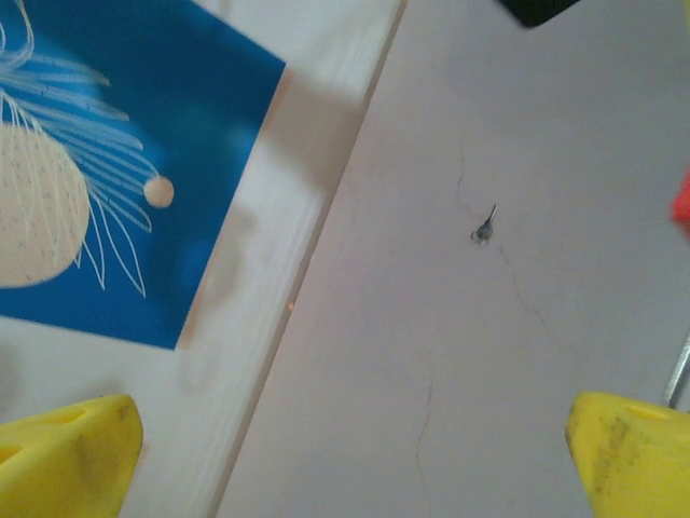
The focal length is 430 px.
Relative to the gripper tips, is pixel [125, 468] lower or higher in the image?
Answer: lower
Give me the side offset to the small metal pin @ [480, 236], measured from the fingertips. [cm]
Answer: 11.8 to the right
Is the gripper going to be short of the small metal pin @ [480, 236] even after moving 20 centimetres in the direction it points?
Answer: yes
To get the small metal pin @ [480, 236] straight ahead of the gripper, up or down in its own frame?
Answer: down
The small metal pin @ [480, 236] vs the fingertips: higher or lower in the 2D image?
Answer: higher
